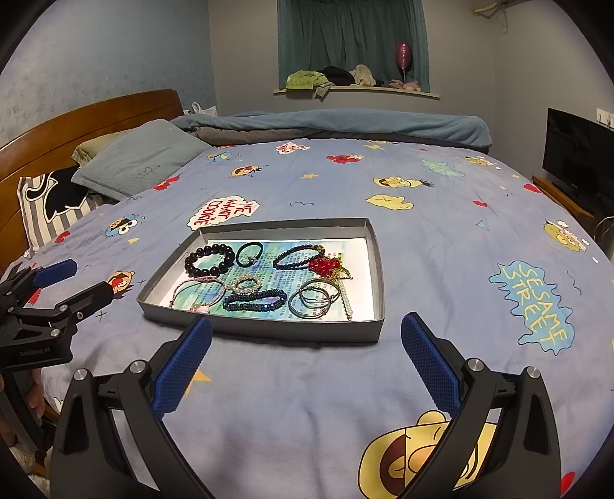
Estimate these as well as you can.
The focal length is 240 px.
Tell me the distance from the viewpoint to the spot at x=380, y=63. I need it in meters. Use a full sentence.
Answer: In this image, the depth of the spot at x=380, y=63 is roughly 1.979 meters.
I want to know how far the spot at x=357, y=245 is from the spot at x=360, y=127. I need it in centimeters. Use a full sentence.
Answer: The vector from the spot at x=357, y=245 to the spot at x=360, y=127 has a length of 94.5 centimeters.
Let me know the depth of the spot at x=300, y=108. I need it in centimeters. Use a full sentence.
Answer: The spot at x=300, y=108 has a depth from the camera of 201.6 centimeters.
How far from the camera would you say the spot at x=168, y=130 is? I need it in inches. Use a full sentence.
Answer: From where the picture was taken, the spot at x=168, y=130 is about 39.9 inches away.
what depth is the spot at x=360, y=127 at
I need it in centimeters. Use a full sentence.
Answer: The camera is separated from the spot at x=360, y=127 by 103.7 centimeters.
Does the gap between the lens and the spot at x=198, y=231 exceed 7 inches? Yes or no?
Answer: yes
